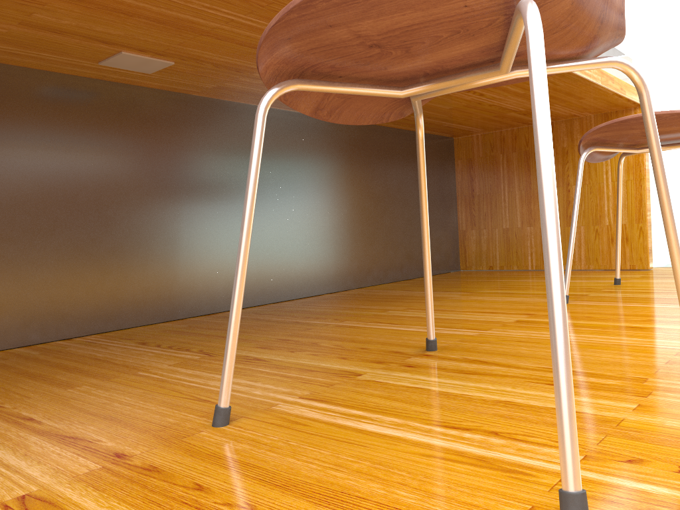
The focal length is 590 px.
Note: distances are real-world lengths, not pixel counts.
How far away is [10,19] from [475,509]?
0.98m

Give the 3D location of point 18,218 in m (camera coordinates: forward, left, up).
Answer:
(1.17, 0.64, 0.07)

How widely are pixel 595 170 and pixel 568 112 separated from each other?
239 mm

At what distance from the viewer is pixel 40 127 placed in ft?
3.94

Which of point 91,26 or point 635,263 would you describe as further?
point 635,263

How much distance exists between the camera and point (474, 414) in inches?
23.4

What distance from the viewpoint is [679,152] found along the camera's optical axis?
2.04 m

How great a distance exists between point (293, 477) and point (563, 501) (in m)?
0.20

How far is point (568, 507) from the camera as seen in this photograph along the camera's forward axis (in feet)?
1.20

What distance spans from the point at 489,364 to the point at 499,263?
1.63 m

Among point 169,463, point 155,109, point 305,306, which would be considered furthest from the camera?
point 305,306

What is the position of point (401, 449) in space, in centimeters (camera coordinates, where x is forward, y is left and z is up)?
(51, -5, -17)

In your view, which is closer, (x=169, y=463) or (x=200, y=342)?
(x=169, y=463)

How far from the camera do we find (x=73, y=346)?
3.74 feet

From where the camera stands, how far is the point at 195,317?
4.81ft

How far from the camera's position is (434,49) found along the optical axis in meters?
0.55

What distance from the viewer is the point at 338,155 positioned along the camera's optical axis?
6.24 ft

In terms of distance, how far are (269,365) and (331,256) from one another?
1.01m

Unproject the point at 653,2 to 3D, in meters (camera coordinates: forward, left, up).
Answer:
(7.13, -3.80, 3.06)

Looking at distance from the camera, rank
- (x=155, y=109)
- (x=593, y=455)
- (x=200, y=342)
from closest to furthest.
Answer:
(x=593, y=455) < (x=200, y=342) < (x=155, y=109)

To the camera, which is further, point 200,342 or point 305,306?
point 305,306

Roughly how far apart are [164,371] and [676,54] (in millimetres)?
2018

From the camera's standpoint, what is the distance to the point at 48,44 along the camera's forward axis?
1.06 m
